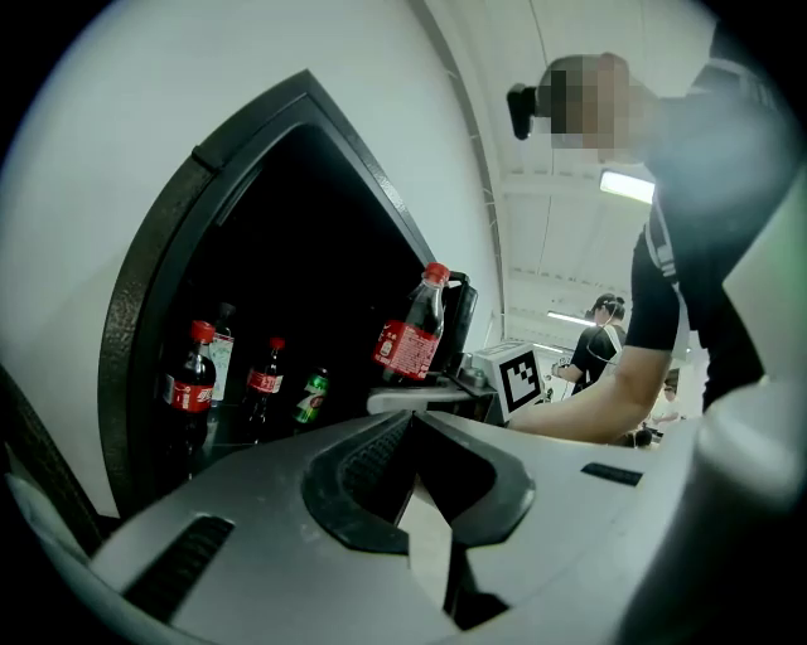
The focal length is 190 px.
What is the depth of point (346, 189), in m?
0.159
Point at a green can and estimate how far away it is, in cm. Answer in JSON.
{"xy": [315, 391], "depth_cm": 33.6}
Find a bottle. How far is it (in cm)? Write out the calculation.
Location: (410, 336)
Edges: (395, 317), (440, 333)
Size in pixels = √((440 − 395)² + (333 − 317)²) = 48 px
Actual size ≈ 4.8 cm
Distance = focal length × actual size ÷ size in pixels = 190 × 4.8 ÷ 48 = 19.0 cm
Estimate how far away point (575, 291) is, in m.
2.553
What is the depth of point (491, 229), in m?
2.244
